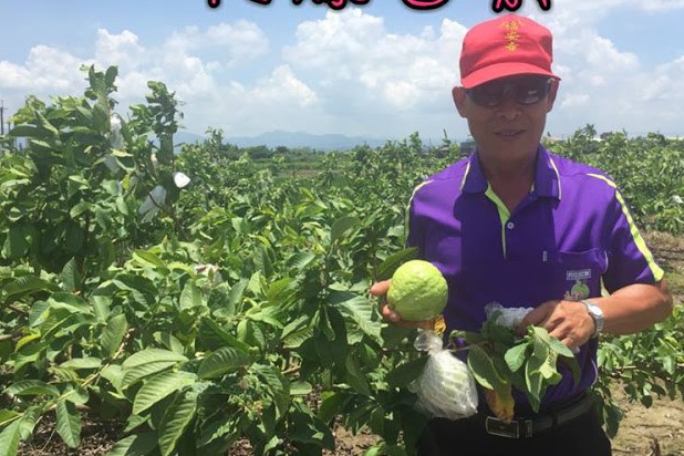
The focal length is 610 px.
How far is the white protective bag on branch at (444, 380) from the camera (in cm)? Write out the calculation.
Endpoints: (433, 331), (433, 418)
Real size ≈ 18.6 cm
Size in the image = 418 - 331 = 87 px
Depth = focal length * real size / size in the image = 610 * 18.6 / 87 = 130.4 cm
